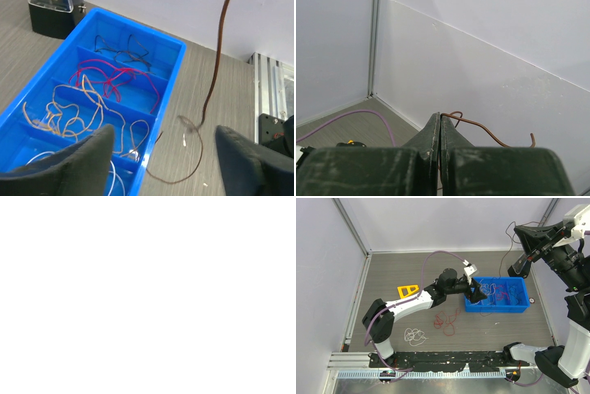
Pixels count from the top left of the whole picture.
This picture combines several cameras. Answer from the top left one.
* **required lateral move for the black block at (54, 12):** Left.
* **the black block at (54, 12) z-depth:** 407 mm.
